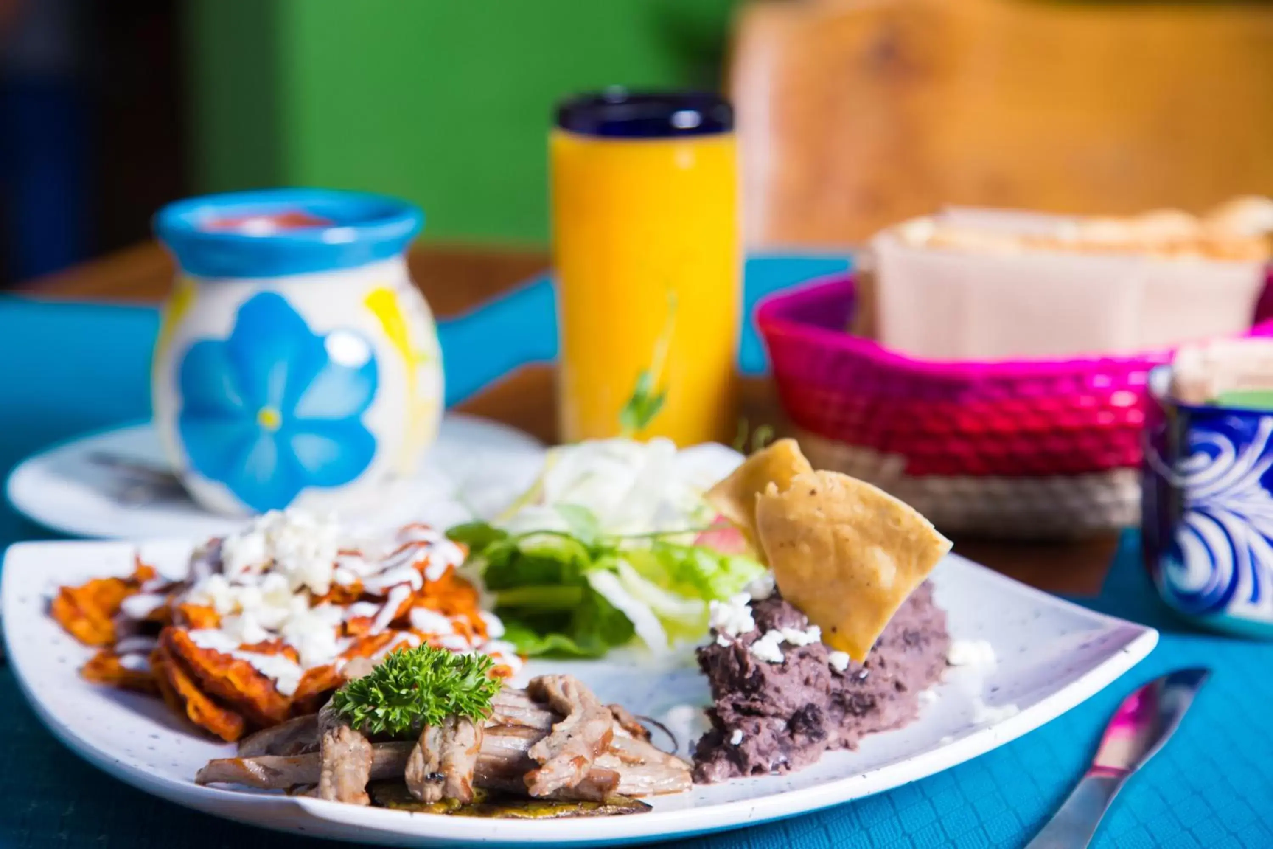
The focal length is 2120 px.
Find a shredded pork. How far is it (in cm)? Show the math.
Position in the image: (471, 752)
Edges: (200, 771), (681, 760)
Size in the image = √((681 − 200)² + (771 − 760)²) = 481 px
Real size ≈ 12.1 cm
Depth = focal length × real size / size in the image = 2120 × 12.1 / 481 = 53.3 cm
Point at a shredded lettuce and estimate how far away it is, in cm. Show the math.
Position in the image: (609, 549)
Edges: (484, 589), (713, 515)
Size in the image = √((713 − 484)² + (589 − 515)²) = 241 px
Real size ≈ 7.6 cm
Depth = focal length × real size / size in the image = 2120 × 7.6 / 241 = 66.9 cm
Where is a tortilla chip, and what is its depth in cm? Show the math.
Position in the image: (845, 552)
Edges: (769, 489), (901, 601)
Size in the image = √((901 − 769)² + (601 − 489)²) = 173 px
Real size ≈ 4.8 cm
Depth = focal length × real size / size in the image = 2120 × 4.8 / 173 = 58.8 cm
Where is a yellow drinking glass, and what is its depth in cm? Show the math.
Position in the image: (647, 261)
Edges: (642, 96), (652, 434)
Size in the image = √((652 − 642)² + (434 − 96)²) = 338 px
Real size ≈ 13.0 cm
Depth = focal length × real size / size in the image = 2120 × 13.0 / 338 = 81.5 cm
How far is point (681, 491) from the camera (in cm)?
69.6
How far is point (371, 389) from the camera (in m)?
0.736
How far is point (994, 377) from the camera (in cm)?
70.8
